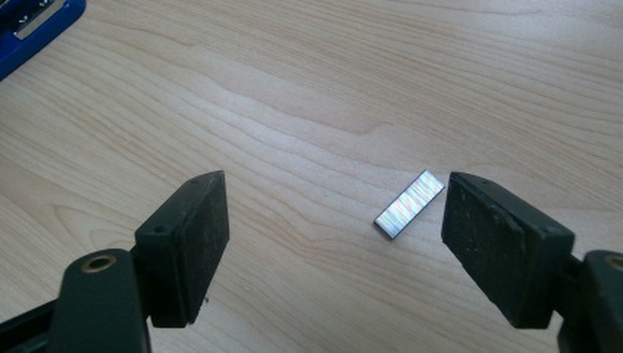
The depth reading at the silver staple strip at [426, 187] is 15.3 centimeters.
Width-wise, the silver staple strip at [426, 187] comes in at 1.2 centimeters.
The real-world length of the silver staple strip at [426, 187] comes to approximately 3.5 centimeters.
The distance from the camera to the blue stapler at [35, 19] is 21.9 centimeters.
